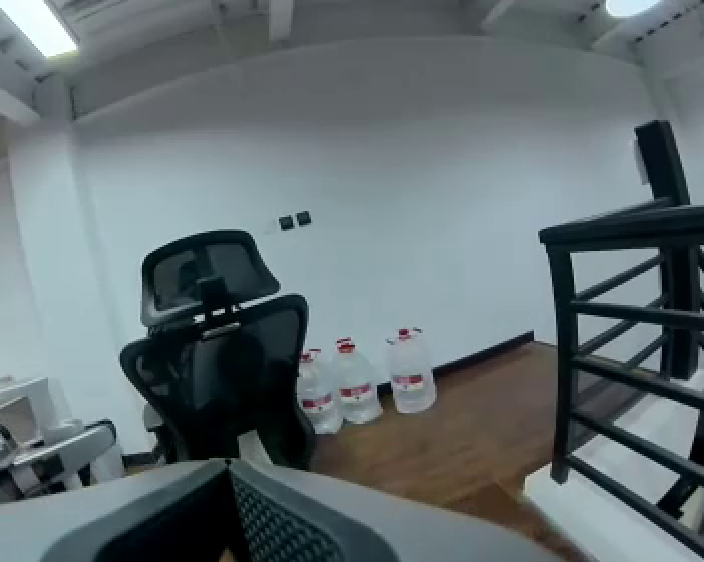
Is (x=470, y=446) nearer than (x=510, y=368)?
Yes

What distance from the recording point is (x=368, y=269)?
2.158 meters

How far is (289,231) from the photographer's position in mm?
1999

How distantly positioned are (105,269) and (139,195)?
57.1cm

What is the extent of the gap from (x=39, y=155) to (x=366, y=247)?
2385 millimetres

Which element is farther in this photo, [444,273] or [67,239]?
[444,273]

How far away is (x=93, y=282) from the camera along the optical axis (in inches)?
55.16

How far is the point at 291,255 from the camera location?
6.576 feet

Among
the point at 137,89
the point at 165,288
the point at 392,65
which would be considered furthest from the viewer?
the point at 392,65

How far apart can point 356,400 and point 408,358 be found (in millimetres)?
414

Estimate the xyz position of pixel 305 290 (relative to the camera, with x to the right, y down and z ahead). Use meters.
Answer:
(-0.302, 0.058, 2.035)

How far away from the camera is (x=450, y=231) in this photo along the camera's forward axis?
2.335m

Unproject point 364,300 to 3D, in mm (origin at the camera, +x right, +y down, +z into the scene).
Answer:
(84, 129, 2155)

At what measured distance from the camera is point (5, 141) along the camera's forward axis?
1230mm

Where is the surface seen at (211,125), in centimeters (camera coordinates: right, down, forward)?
(-87.6, -109.6, 181.3)

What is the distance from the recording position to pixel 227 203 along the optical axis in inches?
73.48

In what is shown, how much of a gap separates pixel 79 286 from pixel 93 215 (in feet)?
1.735

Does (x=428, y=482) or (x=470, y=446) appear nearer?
(x=428, y=482)

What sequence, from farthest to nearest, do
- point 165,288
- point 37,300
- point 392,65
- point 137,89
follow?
1. point 392,65
2. point 137,89
3. point 37,300
4. point 165,288

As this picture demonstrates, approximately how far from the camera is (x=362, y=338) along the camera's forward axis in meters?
2.157

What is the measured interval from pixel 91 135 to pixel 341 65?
1.901 m

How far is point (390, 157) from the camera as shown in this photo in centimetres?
219.3

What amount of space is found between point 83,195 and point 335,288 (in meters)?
1.853
